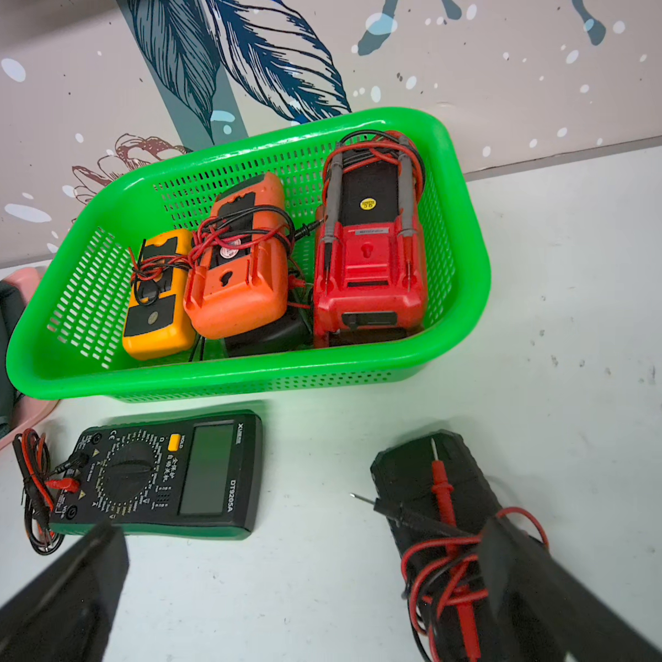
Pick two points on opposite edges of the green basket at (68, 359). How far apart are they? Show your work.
Actual size ≈ 37.7 cm
Edges: (16, 327), (477, 223)
Apparent size = sqrt((477 - 16)^2 + (327 - 223)^2) = 473 px
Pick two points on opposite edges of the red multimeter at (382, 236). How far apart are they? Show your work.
Actual size ≈ 7.4 cm
Edges: (317, 238), (422, 236)
Apparent size = sqrt((422 - 317)^2 + (238 - 236)^2) = 105 px
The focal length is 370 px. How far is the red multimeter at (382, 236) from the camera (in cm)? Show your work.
Depth = focal length * actual size / apparent size = 370 * 7.4 / 105 = 26.1 cm
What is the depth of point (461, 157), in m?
0.451
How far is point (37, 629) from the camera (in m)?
0.069
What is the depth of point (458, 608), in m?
0.186
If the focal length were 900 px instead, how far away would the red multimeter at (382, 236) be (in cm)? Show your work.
Depth = focal length * actual size / apparent size = 900 * 7.4 / 105 = 63.4 cm
